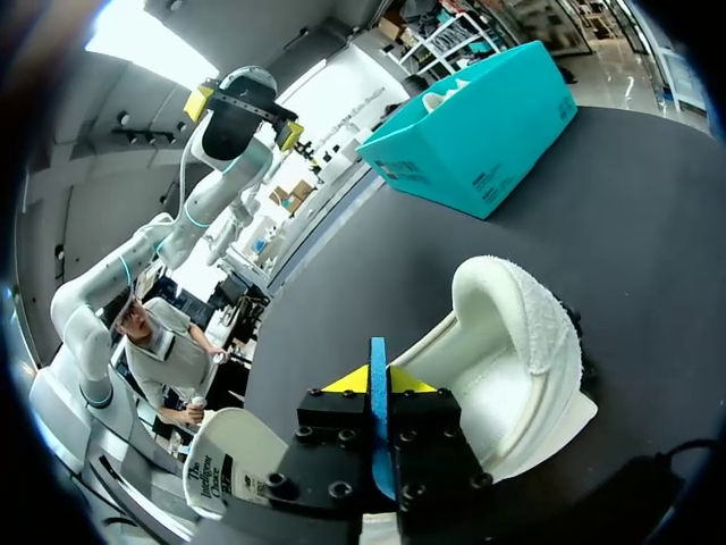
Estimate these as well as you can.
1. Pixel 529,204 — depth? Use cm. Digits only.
22
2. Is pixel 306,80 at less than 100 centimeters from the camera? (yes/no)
no
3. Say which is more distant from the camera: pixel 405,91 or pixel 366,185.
pixel 405,91
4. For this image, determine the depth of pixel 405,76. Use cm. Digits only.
326
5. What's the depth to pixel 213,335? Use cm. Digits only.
394
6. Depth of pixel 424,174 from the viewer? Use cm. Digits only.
30
